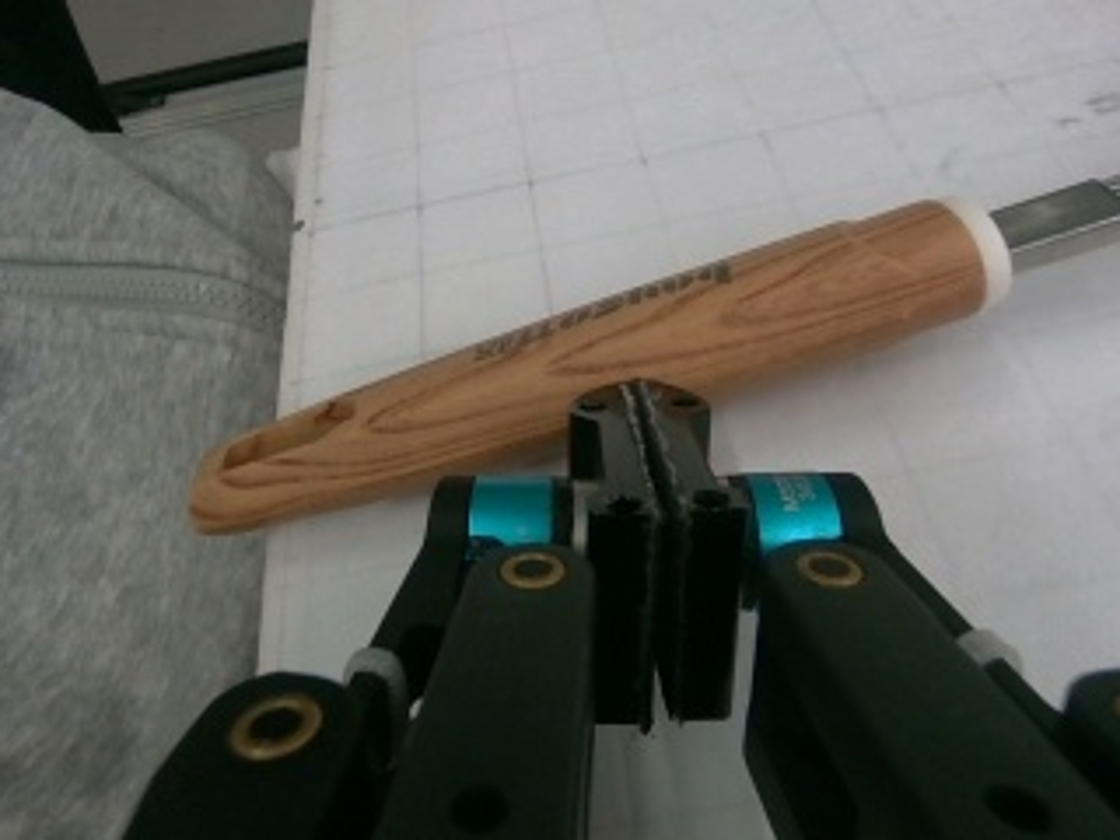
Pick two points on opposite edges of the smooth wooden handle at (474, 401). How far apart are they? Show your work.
Actual size ≈ 12.3 cm
Edges: (195, 487), (978, 248)
Size in pixels = √((978 − 195)² + (487 − 248)²) = 819 px
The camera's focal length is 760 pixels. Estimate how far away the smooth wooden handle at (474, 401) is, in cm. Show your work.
Distance from the camera = focal length × actual size / size in pixels = 760 × 12.3 / 819 = 11.4 cm
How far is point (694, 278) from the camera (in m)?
0.10
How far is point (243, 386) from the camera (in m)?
0.20
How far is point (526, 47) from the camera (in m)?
0.18
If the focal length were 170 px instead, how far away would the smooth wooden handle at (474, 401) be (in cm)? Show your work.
Distance from the camera = focal length × actual size / size in pixels = 170 × 12.3 / 819 = 2.6 cm
